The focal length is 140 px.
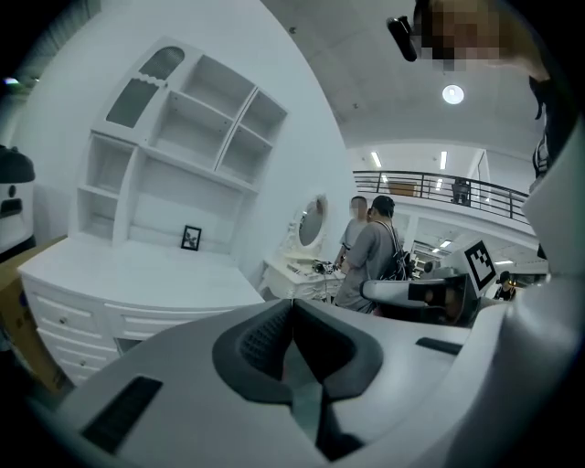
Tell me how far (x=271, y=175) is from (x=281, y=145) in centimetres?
30.4

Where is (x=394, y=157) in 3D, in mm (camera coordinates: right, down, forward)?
(3734, -2777, 4093)

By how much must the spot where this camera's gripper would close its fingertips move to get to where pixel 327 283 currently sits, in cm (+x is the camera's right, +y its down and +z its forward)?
(34.8, 48.0, 125.8)

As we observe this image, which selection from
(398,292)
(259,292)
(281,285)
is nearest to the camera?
(398,292)

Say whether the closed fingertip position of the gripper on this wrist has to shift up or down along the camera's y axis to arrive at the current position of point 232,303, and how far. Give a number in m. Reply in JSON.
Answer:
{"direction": "down", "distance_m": 0.241}

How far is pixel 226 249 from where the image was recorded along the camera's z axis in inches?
40.32

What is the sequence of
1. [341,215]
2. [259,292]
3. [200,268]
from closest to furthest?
1. [200,268]
2. [259,292]
3. [341,215]

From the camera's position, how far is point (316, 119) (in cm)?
133.6

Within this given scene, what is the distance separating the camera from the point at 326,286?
1370mm

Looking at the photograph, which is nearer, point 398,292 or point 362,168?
point 398,292

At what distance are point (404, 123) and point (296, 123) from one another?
203.58 inches

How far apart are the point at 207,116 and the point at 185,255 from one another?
2.811 feet

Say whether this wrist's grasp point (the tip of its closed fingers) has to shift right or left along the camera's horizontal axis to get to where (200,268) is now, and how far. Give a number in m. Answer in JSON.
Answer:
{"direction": "left", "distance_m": 0.523}

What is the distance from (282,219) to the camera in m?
1.38

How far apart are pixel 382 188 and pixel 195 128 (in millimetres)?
5178

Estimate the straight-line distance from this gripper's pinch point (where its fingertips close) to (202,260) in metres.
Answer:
0.88

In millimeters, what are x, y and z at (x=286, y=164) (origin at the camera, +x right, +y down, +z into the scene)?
(-65, -651, 1234)

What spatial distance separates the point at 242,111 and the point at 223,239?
2.919 feet

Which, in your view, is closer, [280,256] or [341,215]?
[280,256]

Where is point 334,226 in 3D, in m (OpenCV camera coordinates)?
(0.605, -0.094, 2.012)

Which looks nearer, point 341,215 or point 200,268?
point 200,268

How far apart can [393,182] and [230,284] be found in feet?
18.09

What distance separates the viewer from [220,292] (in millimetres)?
557

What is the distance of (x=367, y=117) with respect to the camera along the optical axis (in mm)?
3778

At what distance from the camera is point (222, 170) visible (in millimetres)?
880

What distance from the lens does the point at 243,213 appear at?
96.6 centimetres

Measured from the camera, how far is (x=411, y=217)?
129.98 inches
